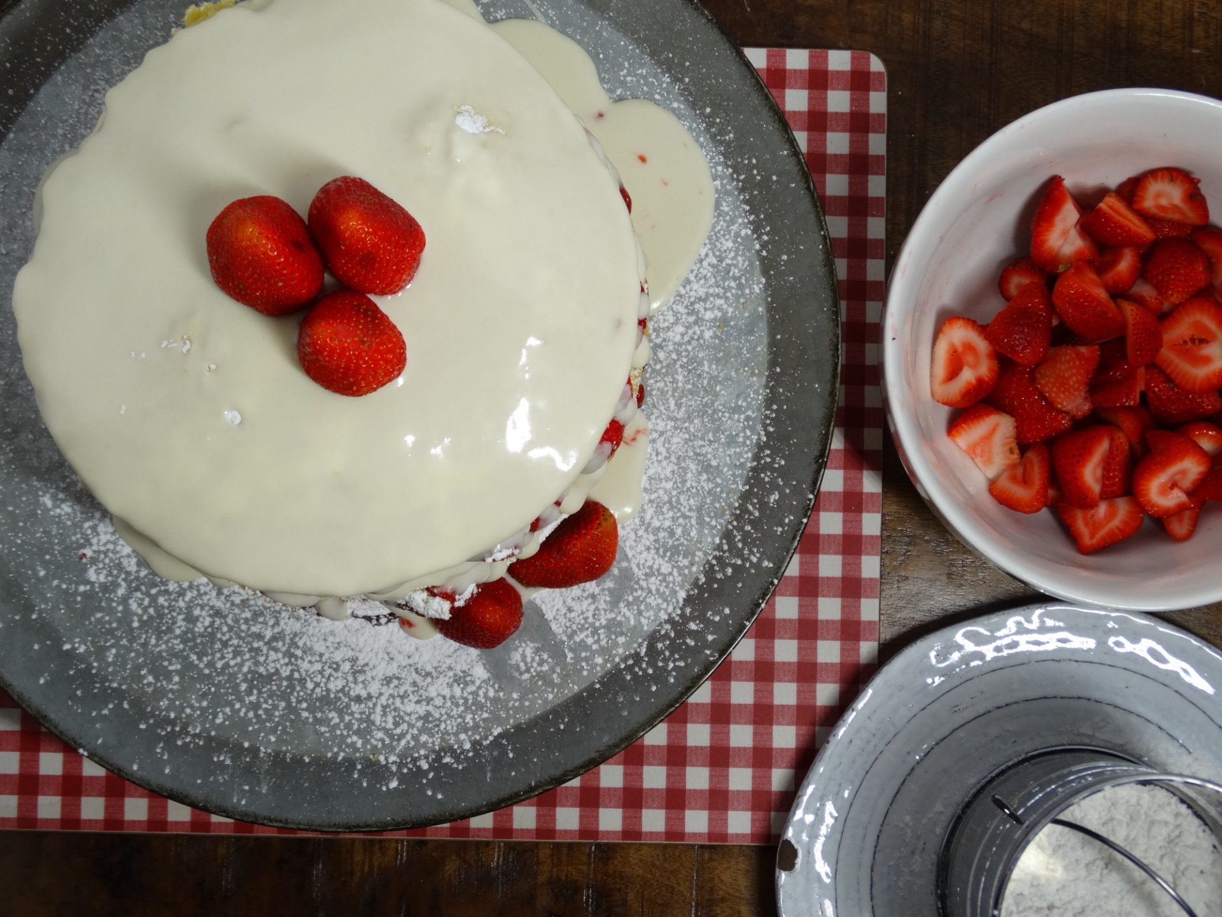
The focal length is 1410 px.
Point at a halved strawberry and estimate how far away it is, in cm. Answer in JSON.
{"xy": [1058, 230], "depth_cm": 50.5}
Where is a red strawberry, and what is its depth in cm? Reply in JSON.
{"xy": [264, 256], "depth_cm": 40.1}
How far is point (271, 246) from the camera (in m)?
0.401
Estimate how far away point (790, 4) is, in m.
0.543
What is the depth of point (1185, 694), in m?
0.535
